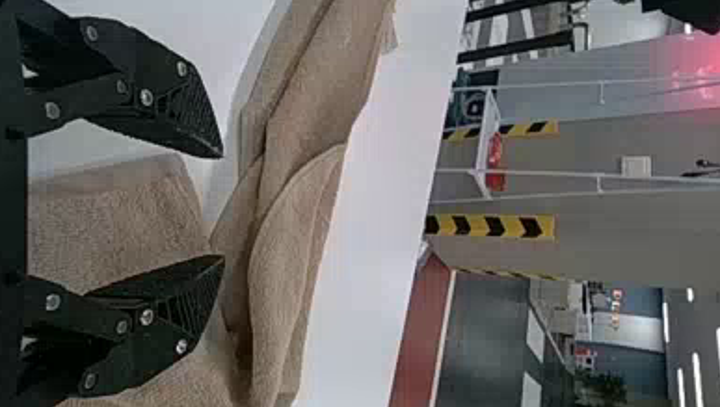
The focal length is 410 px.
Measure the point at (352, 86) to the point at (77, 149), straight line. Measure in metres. 0.24 m
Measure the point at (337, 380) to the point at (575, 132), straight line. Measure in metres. 2.26 m
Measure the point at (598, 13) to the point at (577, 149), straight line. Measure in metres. 8.05 m
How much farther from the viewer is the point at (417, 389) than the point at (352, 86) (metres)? 2.23 m
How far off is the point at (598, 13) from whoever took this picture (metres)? 8.28 m
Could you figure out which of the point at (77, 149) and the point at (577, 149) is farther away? the point at (577, 149)
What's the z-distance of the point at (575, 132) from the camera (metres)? 2.24 m
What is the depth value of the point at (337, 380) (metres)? 0.43 m
